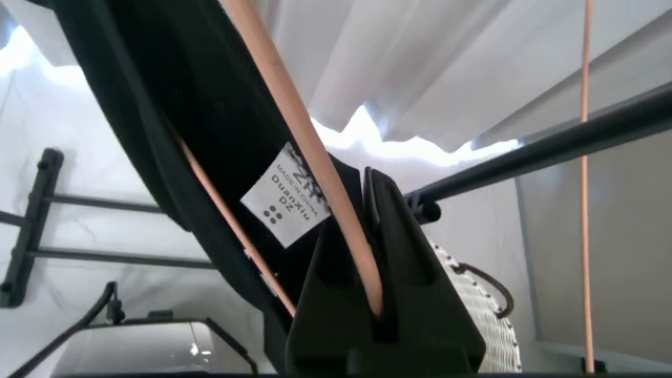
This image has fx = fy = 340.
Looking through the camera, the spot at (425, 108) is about 1.038 m away.
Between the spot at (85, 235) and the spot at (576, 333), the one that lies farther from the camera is the spot at (576, 333).
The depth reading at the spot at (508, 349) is 0.703 m.
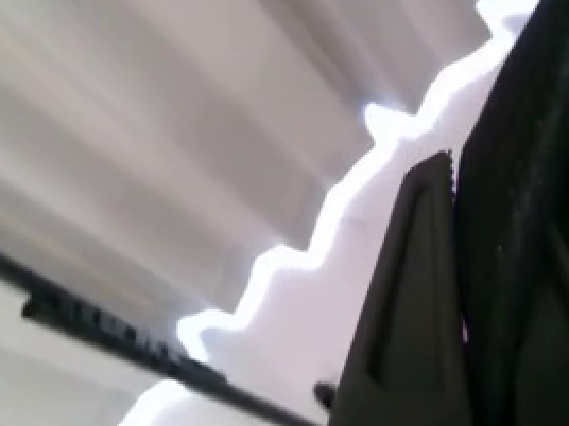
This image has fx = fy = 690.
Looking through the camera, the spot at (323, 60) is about 1.274 m away.
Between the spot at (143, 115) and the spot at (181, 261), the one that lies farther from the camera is the spot at (181, 261).
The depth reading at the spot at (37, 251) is 1.191 m.
